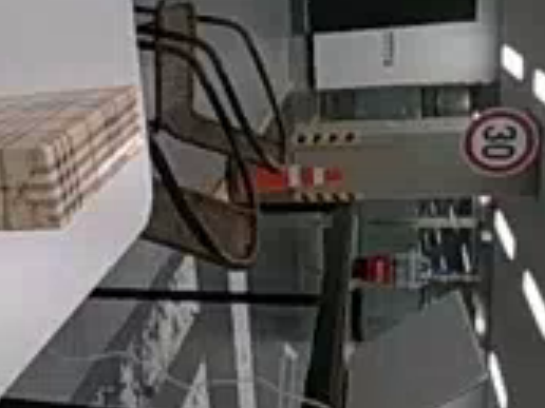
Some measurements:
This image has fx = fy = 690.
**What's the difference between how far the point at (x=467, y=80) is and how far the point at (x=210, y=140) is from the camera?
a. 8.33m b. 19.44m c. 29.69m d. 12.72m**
a

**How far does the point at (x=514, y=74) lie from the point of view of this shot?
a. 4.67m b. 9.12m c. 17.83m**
b

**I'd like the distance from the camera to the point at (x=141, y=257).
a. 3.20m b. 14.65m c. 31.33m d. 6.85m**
a

